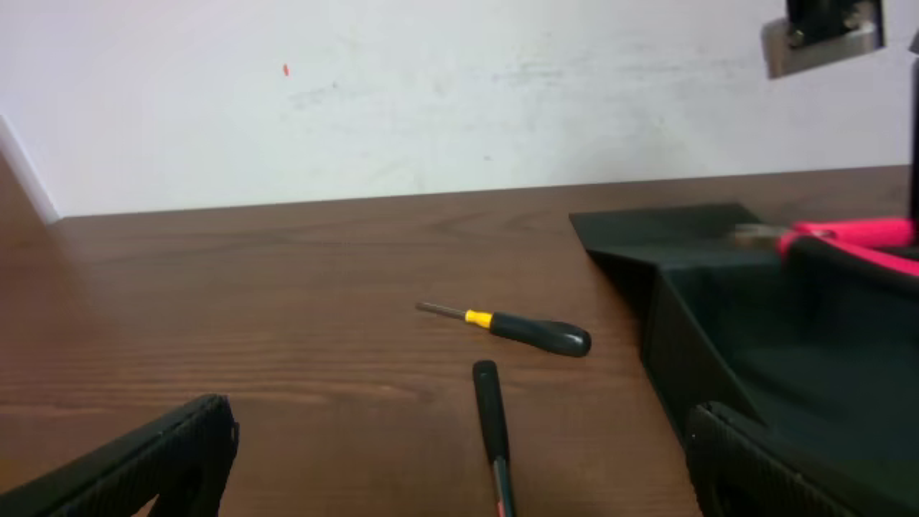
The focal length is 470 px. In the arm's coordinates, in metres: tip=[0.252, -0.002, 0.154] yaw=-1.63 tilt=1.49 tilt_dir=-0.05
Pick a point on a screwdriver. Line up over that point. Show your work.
Screwdriver: pixel (553, 336)
Spot straight below the gripper: below the image
Gap right in the image ≈ 0.057 m
Gap up in the image ≈ 0.204 m
Image right, in the arm's axes = (cos(yaw), sin(yaw)) = (cos(-1.63), sin(-1.63)) = (-0.059, -0.998)
Image up, in the arm's axes = (-sin(yaw), cos(yaw)) = (0.998, -0.059)
Move = gap right × image right + gap up × image up = 0.057 × (-0.059, -0.998) + 0.204 × (0.998, -0.059) = (0.200, -0.069) m
New position = tip + move = (0.252, -0.002) + (0.200, -0.069) = (0.452, -0.071) m
Distance to move = √(0.200² + (-0.069)²) = 0.212 m
Lined up already (within 0.02 m)? 0.212 ≥ 0.02, so no
